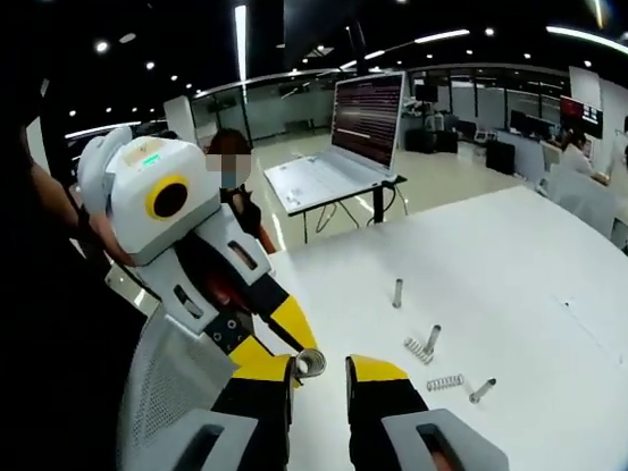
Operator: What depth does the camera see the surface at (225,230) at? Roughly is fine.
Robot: 16 centimetres
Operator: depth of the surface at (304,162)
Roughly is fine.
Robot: 71 centimetres
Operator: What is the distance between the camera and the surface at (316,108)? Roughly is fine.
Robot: 527 centimetres
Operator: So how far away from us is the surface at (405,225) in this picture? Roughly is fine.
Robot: 61 centimetres
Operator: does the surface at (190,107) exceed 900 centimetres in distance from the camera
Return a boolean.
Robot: false
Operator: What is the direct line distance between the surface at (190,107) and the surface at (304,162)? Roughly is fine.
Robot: 598 centimetres
